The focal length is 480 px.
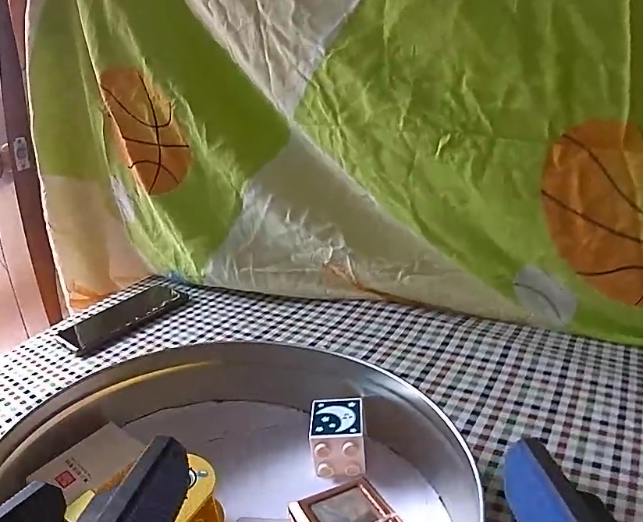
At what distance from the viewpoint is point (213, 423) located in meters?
0.320

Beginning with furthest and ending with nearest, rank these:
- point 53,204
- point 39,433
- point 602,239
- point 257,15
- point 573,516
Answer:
point 53,204
point 257,15
point 602,239
point 39,433
point 573,516

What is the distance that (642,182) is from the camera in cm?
31.8

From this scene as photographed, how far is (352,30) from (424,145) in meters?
0.122

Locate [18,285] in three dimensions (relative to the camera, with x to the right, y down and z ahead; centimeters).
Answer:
(-55.3, 3.1, 74.8)

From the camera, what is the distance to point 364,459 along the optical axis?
26.4 cm

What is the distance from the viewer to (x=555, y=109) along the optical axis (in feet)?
1.096

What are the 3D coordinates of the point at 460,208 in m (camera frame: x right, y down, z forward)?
(0.122, -0.048, 0.410)

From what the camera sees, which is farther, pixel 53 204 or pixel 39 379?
pixel 53 204

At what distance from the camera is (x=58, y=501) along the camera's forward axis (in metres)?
0.122

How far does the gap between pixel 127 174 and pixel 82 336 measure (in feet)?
0.699

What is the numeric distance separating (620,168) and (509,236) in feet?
0.384

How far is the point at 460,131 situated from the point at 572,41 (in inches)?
4.85

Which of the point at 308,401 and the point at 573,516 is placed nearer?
the point at 573,516

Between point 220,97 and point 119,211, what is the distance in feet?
0.799

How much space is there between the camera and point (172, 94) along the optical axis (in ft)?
1.658

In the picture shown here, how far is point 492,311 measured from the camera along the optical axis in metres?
0.450

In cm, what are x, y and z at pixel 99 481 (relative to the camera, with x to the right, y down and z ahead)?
(-13.4, 12.6, 24.0)

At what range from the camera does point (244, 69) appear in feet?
1.535

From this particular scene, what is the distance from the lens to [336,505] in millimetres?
199

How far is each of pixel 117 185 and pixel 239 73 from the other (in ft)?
0.770

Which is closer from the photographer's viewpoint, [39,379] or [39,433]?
[39,433]

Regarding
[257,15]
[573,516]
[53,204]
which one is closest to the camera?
[573,516]
